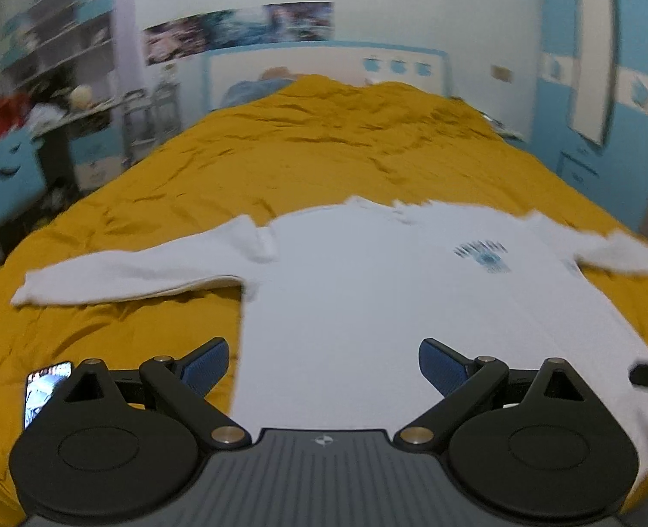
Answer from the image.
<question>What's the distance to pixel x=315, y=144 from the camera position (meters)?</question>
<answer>~1.072 m</answer>
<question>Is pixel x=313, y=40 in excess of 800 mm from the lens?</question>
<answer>yes</answer>
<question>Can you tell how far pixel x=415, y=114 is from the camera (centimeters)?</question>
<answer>~133.7 cm</answer>
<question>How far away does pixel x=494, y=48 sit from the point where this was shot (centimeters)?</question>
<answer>~158.5 cm</answer>
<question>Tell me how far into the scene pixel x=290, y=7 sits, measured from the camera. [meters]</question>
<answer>~1.509 m</answer>
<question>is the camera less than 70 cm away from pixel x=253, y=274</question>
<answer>yes</answer>
